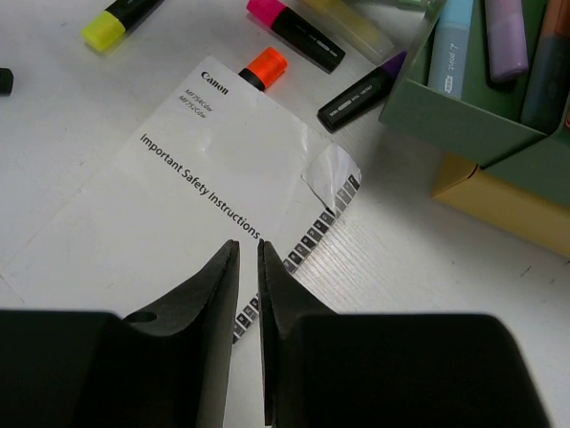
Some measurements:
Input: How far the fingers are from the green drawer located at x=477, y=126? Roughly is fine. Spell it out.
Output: Sixteen centimetres
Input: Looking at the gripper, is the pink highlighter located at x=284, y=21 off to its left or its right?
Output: Right
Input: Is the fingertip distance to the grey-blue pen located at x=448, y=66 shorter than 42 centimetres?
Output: Yes
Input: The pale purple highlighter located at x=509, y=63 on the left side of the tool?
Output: No
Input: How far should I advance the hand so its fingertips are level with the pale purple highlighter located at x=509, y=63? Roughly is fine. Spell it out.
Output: Sixteen centimetres
